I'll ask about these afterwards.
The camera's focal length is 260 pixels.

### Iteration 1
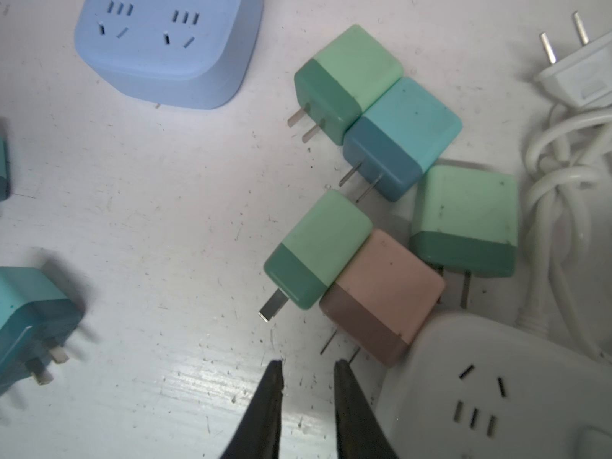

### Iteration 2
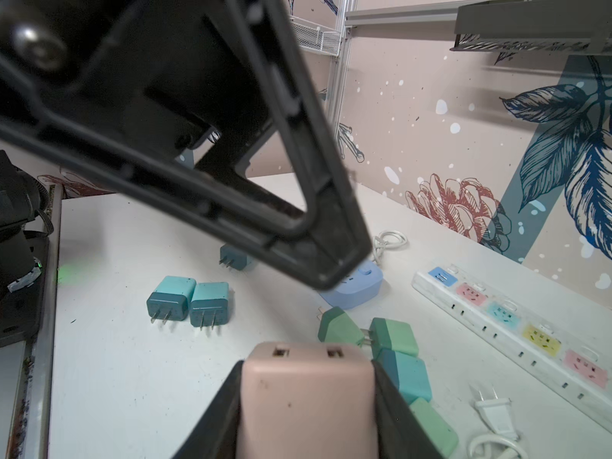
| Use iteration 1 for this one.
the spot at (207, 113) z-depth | 17 cm |
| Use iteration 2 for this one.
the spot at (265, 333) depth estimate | 31 cm |
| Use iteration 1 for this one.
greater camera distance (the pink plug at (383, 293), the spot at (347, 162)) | the spot at (347, 162) |
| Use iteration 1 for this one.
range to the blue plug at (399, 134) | 12 cm |
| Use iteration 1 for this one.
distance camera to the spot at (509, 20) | 15 cm |
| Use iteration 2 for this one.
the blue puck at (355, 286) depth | 35 cm |
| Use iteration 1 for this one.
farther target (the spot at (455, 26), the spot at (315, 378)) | the spot at (455, 26) |
